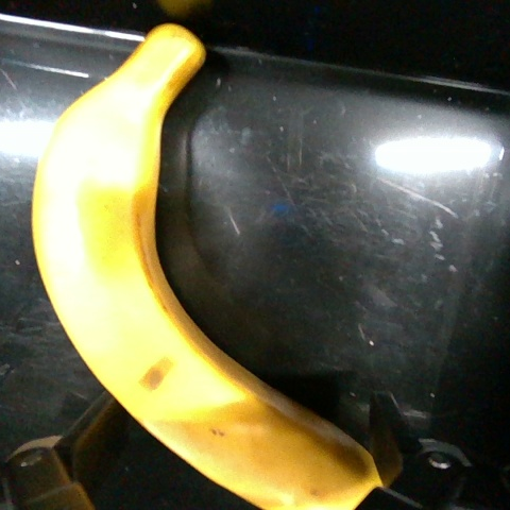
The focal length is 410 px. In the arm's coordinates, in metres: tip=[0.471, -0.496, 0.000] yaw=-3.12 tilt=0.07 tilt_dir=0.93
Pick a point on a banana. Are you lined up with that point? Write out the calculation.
Banana: pixel (239, 430)
Where the gripper would land: (248, 415)
Offset right in the image ≈ 0.000 m
Offset up in the image ≈ 0.010 m (as if seen from straight overhead; perspective puts the point's pixel below the landing spot)
Image right, in the arm's axes = (cos(yaw), sin(yaw)) = (cos(-3.12), sin(-3.12)) = (-1.000, -0.022)
Image up, in the arm's axes = (-sin(yaw), cos(yaw)) = (0.022, -1.000)
Move = offset right · image right + offset up · image up = 0.000 · (-1.000, -0.022) + 0.010 · (0.022, -1.000) = (0.000, -0.010) m
Goal = tip + move = (0.471, -0.496) + (0.000, -0.010) = (0.471, -0.506) m
Distance to move = √(0.000² + (-0.010)²) = 0.010 m
Lined up (within 0.02 m)? 0.010 < 0.02, so yes
